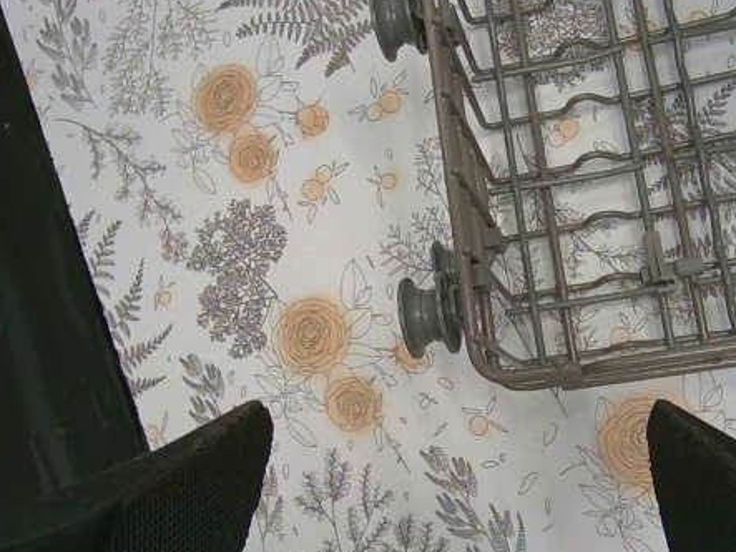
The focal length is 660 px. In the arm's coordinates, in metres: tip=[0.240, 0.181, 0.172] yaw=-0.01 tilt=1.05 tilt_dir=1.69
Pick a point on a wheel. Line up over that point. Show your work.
Wheel: at (397, 12)
Where the gripper would land: (533, 427)
Offset right in the picture ≈ -0.040 m
Offset up in the picture ≈ 0.155 m
Picture right, in the arm's axes = (cos(yaw), sin(yaw)) = (cos(-0.01), sin(-0.01)) = (1.000, -0.010)
Picture up, in the arm's axes = (-sin(yaw), cos(yaw)) = (0.010, 1.000)
Move = offset right × picture right + offset up × picture up = -0.040 × (1.000, -0.010) + 0.155 × (0.010, 1.000) = (-0.038, 0.155) m
New position = tip + move = (0.240, 0.181) + (-0.038, 0.155) = (0.202, 0.336) m
Distance to move = √((-0.038)² + 0.155²) = 0.160 m
Lined up already (within 0.02 m)? 0.160 ≥ 0.02, so no
